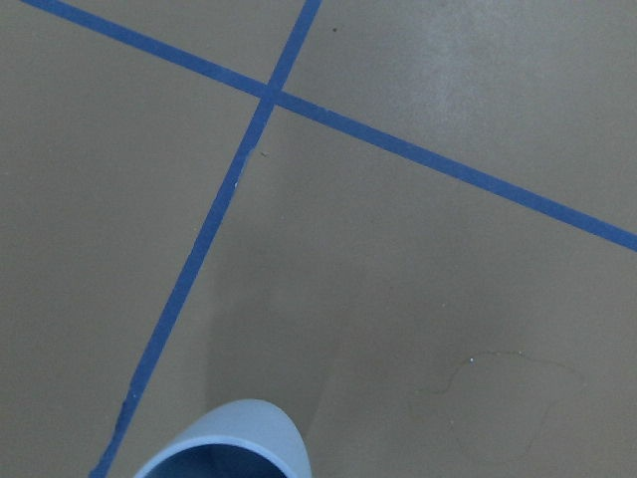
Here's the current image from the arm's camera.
Q1. depth from camera for pixel (357,155)
A rough figure will do.
A1. 11 in

Q2. Let me know whether pixel (621,137) is farther from the camera than 20 in.
A2. no

Q3. Is distance camera to pixel (479,429) smaller than 7 in?
A3. no

Q4. Given 20 in, is pixel (137,265) nearer the camera than that?
A4. yes

Q5. does pixel (266,176) exceed 8 in in distance from the camera
A5. yes

Q6. If you measured straight from pixel (270,277) to pixel (621,137) with a ruler, what would you get? A rough figure will do.
A6. 9 in

